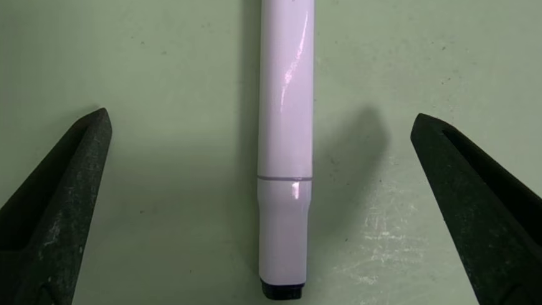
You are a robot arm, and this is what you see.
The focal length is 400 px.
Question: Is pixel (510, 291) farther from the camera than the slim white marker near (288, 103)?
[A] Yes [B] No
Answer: [B] No

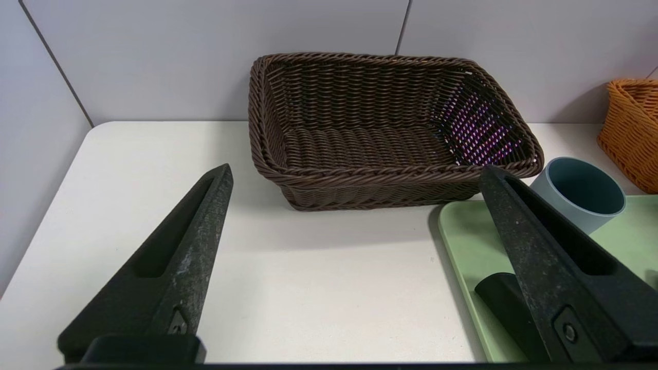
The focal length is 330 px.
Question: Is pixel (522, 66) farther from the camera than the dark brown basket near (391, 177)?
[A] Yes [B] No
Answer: [A] Yes

